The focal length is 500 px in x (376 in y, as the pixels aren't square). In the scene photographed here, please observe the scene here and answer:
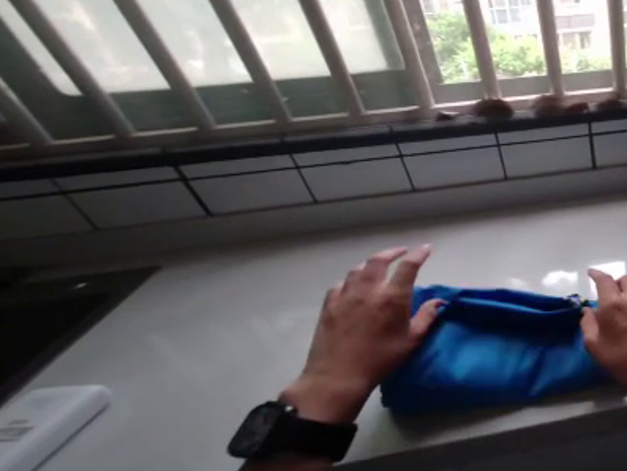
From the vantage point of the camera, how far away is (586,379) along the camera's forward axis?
391mm

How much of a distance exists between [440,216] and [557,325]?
50.6cm

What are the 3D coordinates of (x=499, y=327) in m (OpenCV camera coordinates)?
(0.151, 0.115, 0.452)

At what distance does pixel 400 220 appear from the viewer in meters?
0.931

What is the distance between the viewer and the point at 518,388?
0.408m

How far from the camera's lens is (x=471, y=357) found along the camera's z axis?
43.8cm

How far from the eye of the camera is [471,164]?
80.0cm

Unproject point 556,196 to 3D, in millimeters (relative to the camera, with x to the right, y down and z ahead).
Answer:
(384, -94, 826)

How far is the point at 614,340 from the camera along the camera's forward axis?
1.052ft

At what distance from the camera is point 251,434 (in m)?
0.355

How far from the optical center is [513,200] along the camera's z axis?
2.769 ft

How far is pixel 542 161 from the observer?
76.6 cm

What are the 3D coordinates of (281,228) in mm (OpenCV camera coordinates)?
(-48, -14, 963)
